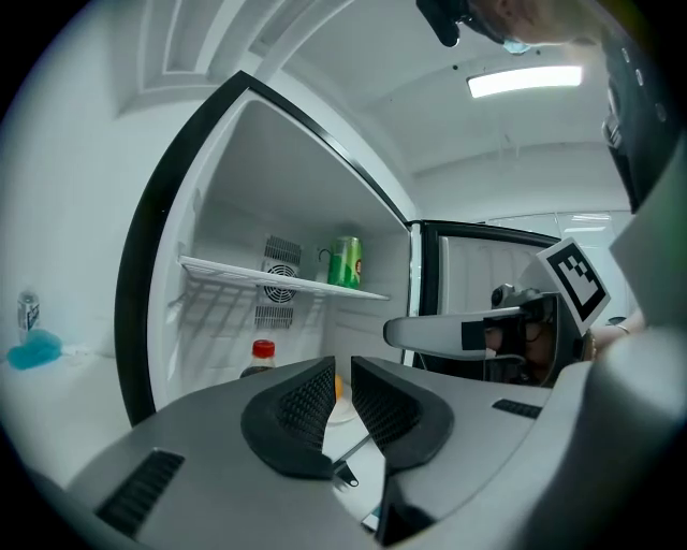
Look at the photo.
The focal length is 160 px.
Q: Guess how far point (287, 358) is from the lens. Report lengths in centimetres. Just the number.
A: 34.8
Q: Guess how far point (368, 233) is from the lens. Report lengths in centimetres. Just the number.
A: 37.3
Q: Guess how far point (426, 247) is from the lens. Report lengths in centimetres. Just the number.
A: 32.4
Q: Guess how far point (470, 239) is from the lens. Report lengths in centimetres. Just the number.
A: 30.1
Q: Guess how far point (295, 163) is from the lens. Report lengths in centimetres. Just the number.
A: 18.0
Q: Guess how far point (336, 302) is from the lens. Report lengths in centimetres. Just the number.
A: 45.3
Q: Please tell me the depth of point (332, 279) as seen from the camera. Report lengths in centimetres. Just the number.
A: 31.6
